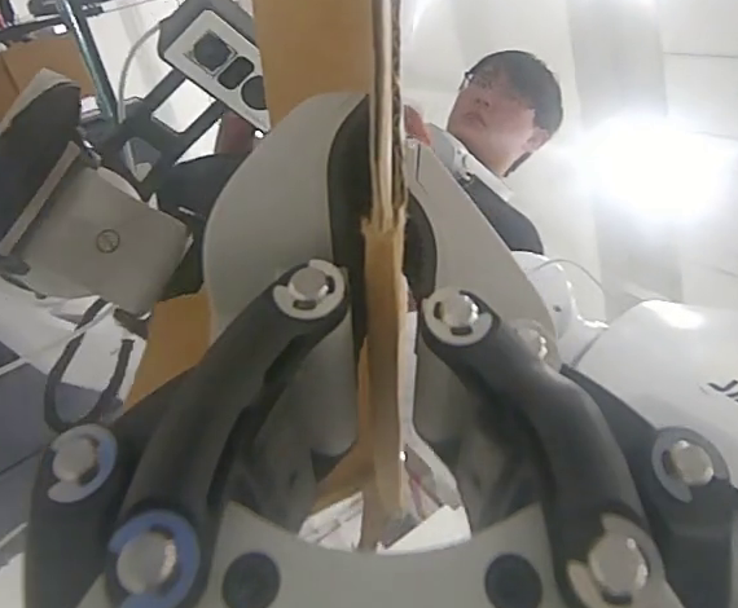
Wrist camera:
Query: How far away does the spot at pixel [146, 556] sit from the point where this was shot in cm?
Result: 6.9
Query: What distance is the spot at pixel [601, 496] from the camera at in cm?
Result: 7.2
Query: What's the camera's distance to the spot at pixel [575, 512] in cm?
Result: 7.1
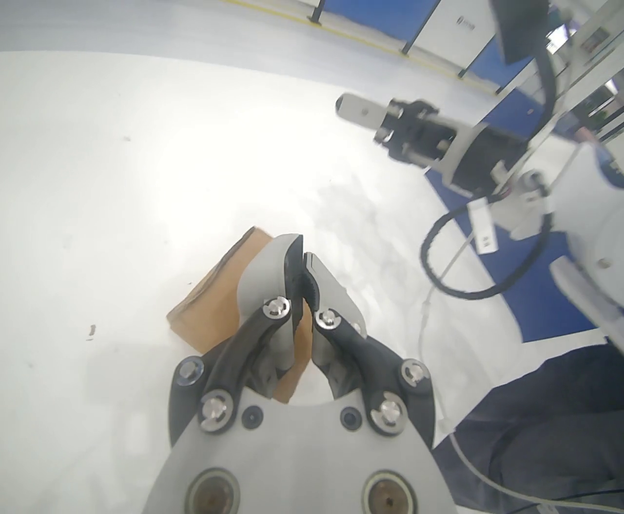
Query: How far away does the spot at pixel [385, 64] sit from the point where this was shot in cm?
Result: 259.3
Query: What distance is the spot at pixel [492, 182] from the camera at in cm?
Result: 16.9
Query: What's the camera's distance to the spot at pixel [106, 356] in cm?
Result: 16.5
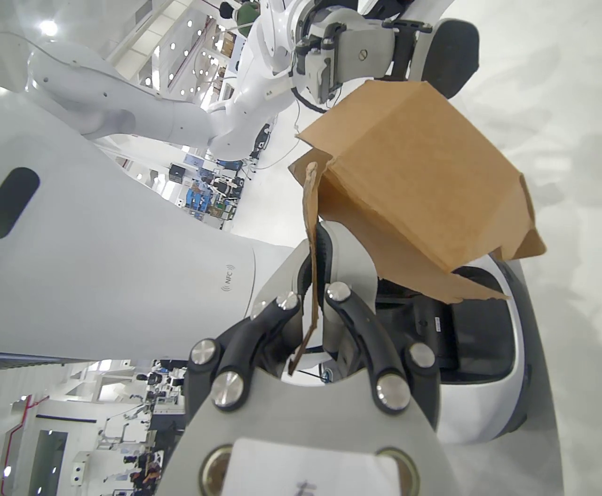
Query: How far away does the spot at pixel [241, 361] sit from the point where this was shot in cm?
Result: 6.5
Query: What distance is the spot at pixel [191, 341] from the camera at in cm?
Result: 29.5
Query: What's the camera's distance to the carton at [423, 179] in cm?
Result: 11.0
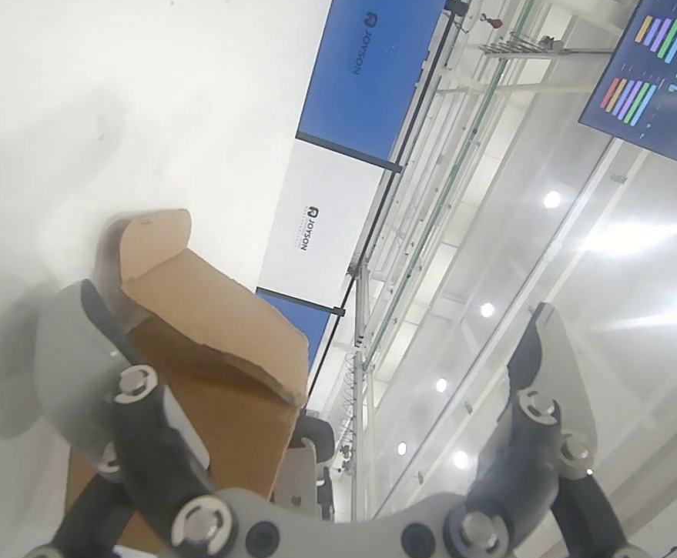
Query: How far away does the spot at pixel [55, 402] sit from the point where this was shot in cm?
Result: 7.8
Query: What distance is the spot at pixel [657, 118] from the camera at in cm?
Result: 269.5
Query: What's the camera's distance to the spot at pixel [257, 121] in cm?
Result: 28.0
